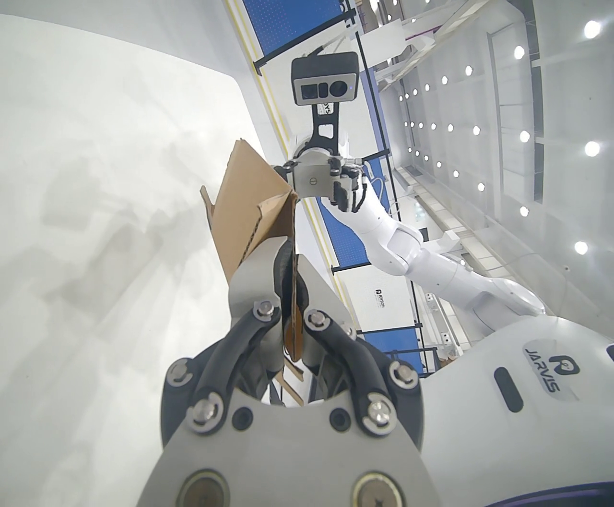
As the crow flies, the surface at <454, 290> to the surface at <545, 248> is 526.5 cm.
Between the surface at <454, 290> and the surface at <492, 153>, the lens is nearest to the surface at <454, 290>.
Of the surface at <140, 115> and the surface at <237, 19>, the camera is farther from the surface at <237, 19>.
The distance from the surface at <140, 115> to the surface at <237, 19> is 301.5 cm.
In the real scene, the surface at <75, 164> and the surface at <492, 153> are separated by 620.7 cm, point to point.
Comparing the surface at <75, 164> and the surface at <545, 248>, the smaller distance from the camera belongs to the surface at <75, 164>.
